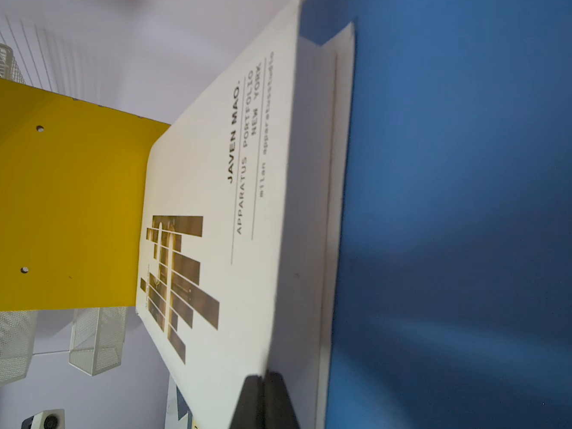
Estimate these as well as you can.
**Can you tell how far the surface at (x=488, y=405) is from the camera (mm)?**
The distance between the lens and the surface at (x=488, y=405) is 68 millimetres.

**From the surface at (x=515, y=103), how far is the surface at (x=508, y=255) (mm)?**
The estimated distance from the surface at (x=508, y=255) to the surface at (x=515, y=103) is 32 millimetres.

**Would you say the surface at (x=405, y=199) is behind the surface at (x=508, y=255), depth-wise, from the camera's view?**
Yes

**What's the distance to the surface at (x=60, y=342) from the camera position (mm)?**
The distance from the camera to the surface at (x=60, y=342) is 625 millimetres.

